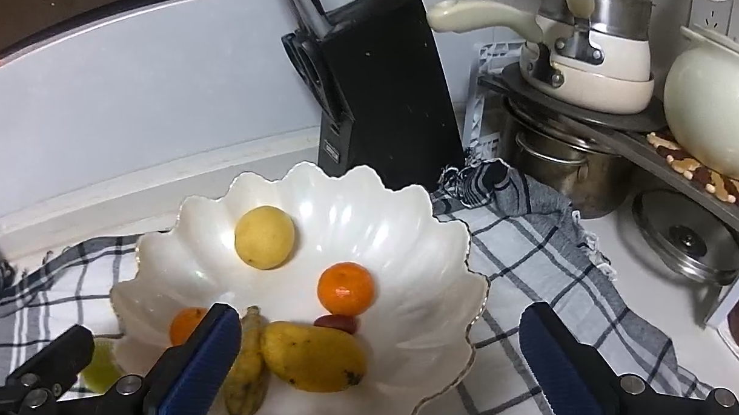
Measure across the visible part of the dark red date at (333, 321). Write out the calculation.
Real span ~ 3.2 cm
Edges: (317, 318), (358, 326)
Span in the image = sqrt((358 - 317)**2 + (326 - 318)**2) = 42 px
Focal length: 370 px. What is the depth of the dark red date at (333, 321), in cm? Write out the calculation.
Depth = focal length * real span / span in the image = 370 * 3.2 / 42 = 28.2 cm
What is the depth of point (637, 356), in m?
0.247
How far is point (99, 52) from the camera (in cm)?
29.9
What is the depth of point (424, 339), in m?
0.265
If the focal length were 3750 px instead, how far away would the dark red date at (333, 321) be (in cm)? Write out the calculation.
Depth = focal length * real span / span in the image = 3750 * 3.2 / 42 = 285.7 cm
